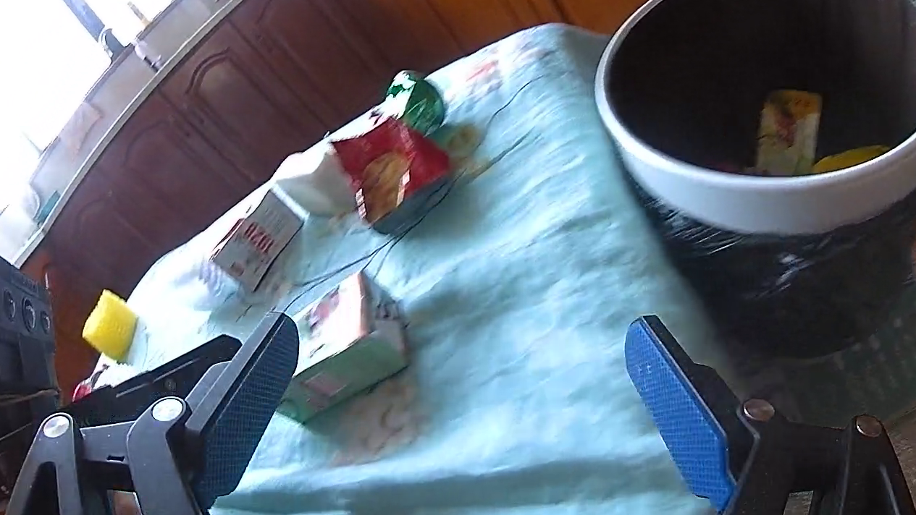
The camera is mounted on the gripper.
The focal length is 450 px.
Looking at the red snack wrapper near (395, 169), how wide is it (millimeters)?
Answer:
That'd be about 61 millimeters.
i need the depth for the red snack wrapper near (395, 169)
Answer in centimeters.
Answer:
Estimated at 26.4 centimeters.
